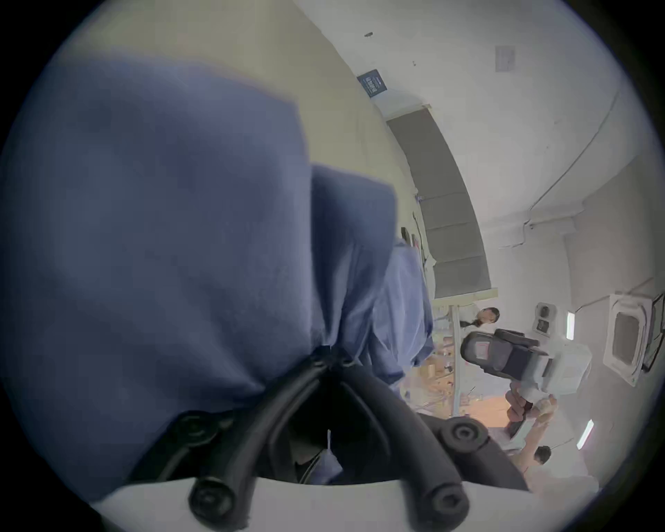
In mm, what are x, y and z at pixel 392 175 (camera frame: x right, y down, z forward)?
(175, -271, 522)

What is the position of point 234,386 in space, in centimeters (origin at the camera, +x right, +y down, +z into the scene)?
(-4.3, 5.2, 6.8)

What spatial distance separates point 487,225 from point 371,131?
4.305m

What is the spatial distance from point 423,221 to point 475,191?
6.833 ft

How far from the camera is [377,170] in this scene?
366 millimetres

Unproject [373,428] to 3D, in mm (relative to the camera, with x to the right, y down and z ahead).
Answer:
(14, 55, 50)

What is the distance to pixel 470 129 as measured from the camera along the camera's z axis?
1084mm

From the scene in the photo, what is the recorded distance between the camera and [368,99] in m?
0.607

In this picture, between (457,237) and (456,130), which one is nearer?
(457,237)

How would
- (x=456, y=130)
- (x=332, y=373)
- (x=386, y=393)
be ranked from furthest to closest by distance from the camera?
(x=456, y=130) → (x=332, y=373) → (x=386, y=393)

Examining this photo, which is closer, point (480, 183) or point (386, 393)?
point (386, 393)

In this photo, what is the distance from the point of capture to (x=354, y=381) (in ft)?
0.236

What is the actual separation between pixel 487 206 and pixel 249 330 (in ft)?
12.688

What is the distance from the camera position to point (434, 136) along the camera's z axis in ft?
2.827

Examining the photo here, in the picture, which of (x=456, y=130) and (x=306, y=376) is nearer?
(x=306, y=376)

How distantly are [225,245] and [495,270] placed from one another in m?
4.715

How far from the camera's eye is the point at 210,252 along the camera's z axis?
0.068 meters

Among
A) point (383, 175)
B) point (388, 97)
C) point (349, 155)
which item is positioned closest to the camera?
point (349, 155)

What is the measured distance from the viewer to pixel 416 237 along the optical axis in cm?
71.7

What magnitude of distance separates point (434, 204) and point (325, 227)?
3.105ft

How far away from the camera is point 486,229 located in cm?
331.4

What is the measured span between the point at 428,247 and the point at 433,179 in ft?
1.202

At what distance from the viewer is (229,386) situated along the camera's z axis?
2.64 inches
